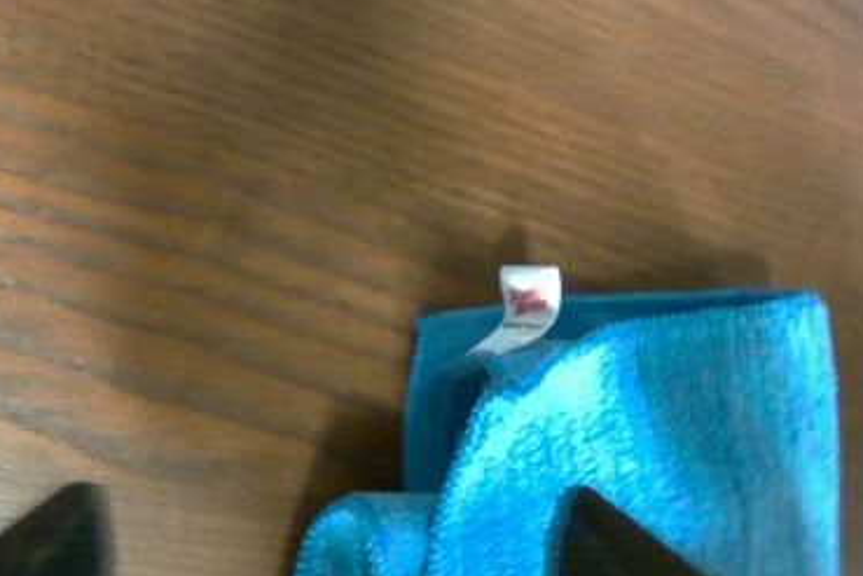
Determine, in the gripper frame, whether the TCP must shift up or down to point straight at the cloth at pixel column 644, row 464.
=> down
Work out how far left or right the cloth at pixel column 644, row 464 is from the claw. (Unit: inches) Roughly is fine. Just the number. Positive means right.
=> 4
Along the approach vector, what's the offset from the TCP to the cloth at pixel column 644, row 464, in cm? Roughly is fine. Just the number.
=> 9
